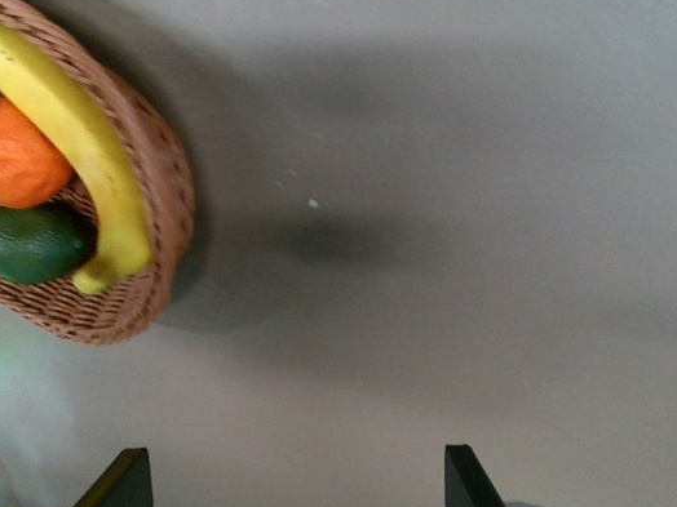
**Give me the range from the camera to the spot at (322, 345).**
39.2 cm.

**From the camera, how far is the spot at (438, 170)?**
30.5 cm.

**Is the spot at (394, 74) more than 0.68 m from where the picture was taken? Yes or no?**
No.

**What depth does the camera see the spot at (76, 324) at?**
39.1 cm.

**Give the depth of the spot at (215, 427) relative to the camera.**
48.1 cm.

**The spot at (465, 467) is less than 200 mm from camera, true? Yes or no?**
Yes.

